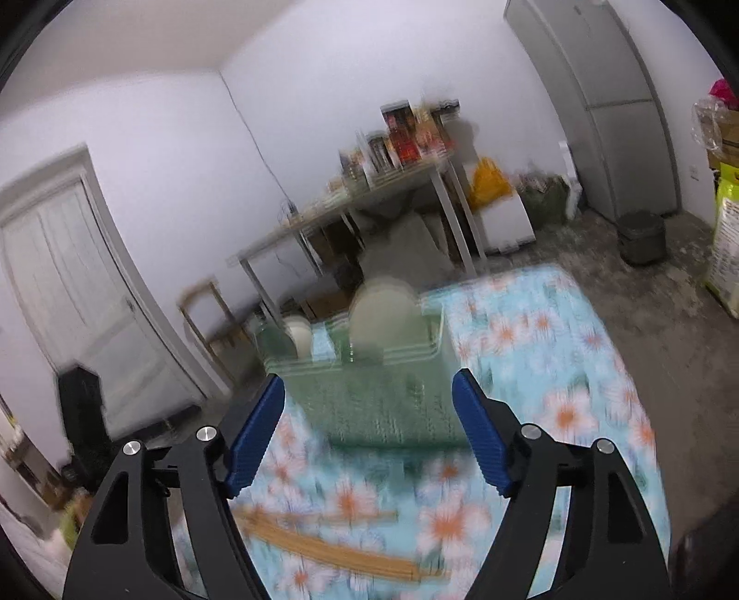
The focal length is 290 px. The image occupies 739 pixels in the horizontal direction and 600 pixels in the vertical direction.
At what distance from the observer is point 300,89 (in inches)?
74.90

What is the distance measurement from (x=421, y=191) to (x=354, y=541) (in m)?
1.95

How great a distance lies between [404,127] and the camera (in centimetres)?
125.2

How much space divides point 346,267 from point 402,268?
0.32m

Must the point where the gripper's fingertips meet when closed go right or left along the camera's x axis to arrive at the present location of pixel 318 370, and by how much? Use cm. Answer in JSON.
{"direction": "left", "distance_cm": 4.1}

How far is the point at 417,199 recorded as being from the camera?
186.2 centimetres

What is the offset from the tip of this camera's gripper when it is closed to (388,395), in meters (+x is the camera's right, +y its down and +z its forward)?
(0.017, 0.036, 0.094)

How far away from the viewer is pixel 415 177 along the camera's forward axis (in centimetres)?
89.8

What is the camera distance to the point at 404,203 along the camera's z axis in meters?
1.92

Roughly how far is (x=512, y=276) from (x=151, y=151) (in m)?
2.33

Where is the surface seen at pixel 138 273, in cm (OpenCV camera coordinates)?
(-140.3, -20.3, 132.5)

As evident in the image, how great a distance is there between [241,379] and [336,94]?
7.629 ft

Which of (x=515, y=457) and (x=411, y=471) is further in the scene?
(x=411, y=471)

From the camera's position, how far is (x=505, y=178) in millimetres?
1659

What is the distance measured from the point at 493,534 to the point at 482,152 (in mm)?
2215

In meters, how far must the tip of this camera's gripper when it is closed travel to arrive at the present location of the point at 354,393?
0.11

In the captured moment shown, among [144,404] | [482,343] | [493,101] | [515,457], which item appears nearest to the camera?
[515,457]

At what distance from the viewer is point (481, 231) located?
1609 millimetres

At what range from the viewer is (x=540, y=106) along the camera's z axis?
1382 millimetres

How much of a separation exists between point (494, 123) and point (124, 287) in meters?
2.84

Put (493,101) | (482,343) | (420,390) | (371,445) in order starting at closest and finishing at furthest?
(420,390), (371,445), (482,343), (493,101)

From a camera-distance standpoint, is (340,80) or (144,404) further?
(340,80)

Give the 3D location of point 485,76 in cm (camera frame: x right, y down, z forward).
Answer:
(86.3, -166.5, 142.3)

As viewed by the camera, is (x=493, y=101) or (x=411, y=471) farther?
(x=493, y=101)

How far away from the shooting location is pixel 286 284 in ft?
7.74

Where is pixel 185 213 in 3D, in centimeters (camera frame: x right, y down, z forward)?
(-129.2, -65.9, 166.0)

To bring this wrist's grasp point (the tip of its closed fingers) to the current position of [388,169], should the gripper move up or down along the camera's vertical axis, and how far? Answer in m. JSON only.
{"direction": "up", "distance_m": 0.730}
